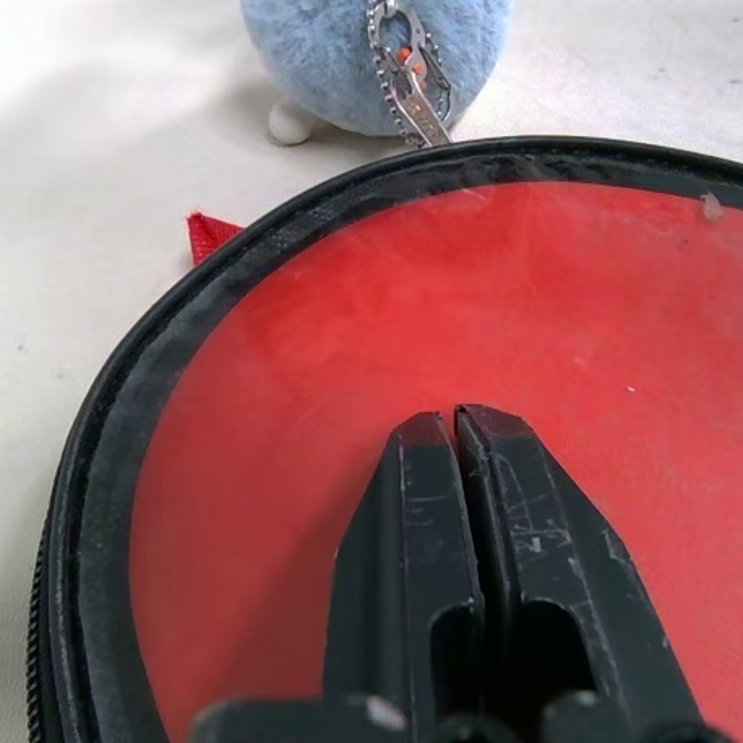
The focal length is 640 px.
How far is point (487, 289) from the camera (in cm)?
12.9
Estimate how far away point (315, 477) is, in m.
0.103
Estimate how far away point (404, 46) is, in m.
0.153
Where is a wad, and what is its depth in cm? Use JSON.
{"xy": [356, 33], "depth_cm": 15.5}
